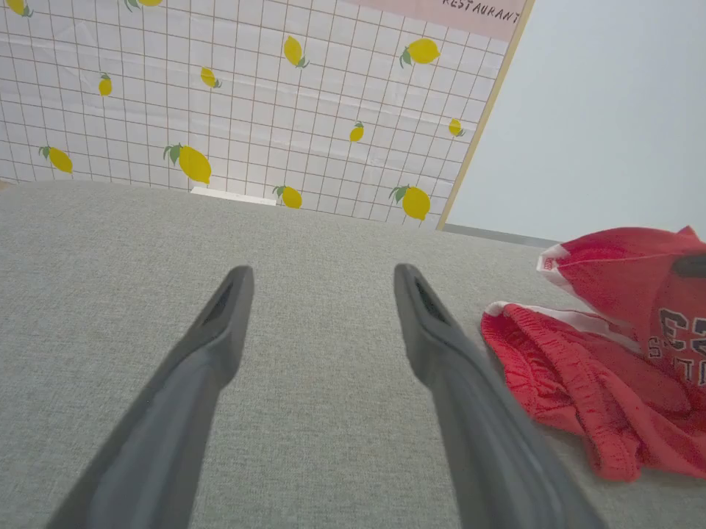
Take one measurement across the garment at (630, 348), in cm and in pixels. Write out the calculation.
Real span ~ 14.6 cm
Edge pixels: (630, 228), (630, 480)
Apparent span = 480 - 228 = 252 px
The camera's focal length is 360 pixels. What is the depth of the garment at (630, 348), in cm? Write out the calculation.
Distance = focal length * real span / apparent span = 360 * 14.6 / 252 = 20.9 cm
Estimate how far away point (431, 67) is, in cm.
79.2
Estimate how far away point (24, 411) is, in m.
0.182
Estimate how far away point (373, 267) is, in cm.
34.7
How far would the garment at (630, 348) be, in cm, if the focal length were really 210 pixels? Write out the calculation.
Distance = focal length * real span / apparent span = 210 * 14.6 / 252 = 12.2 cm
